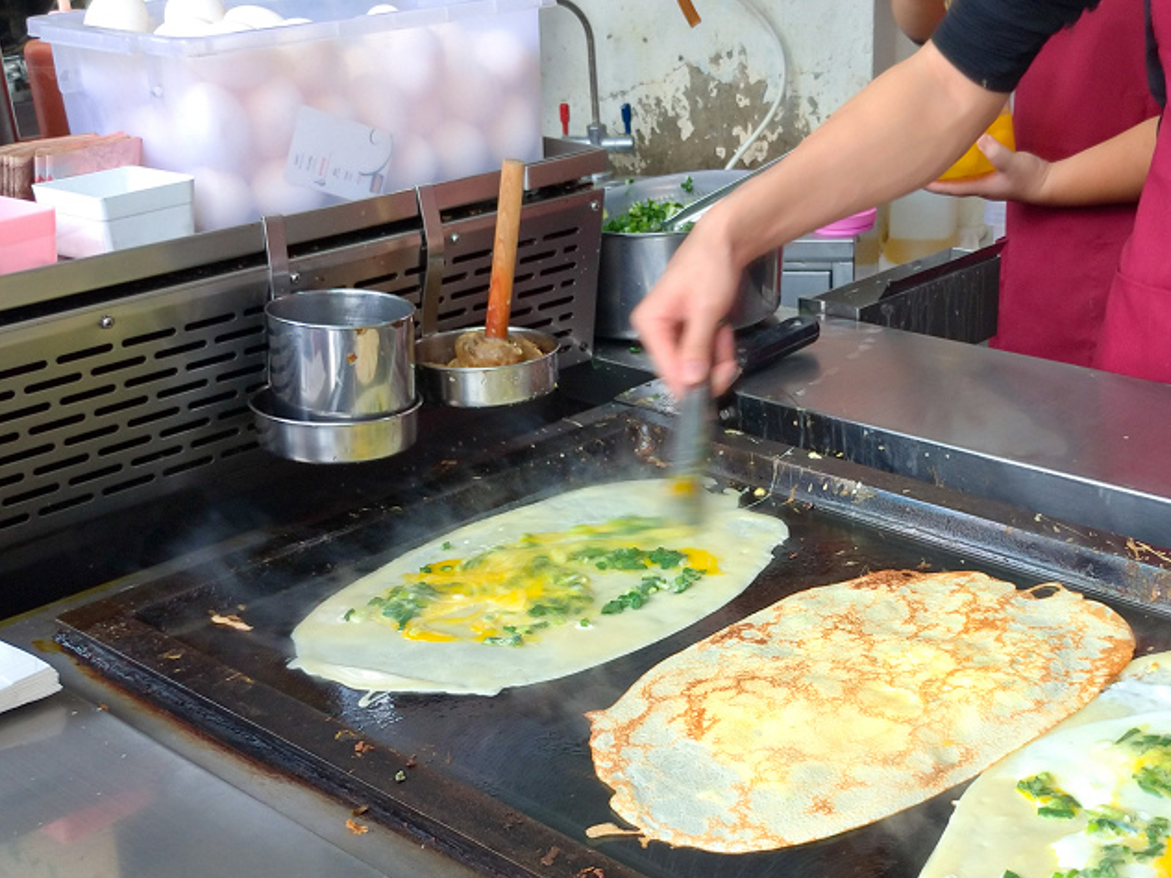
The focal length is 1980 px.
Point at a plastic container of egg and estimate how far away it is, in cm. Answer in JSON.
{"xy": [300, 65], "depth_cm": 126.9}
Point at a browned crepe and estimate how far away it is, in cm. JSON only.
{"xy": [850, 708], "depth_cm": 107.0}
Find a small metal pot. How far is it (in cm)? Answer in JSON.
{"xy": [655, 250], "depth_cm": 146.7}
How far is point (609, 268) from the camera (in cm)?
149.0
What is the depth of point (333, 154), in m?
1.277
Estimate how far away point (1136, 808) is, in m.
0.982
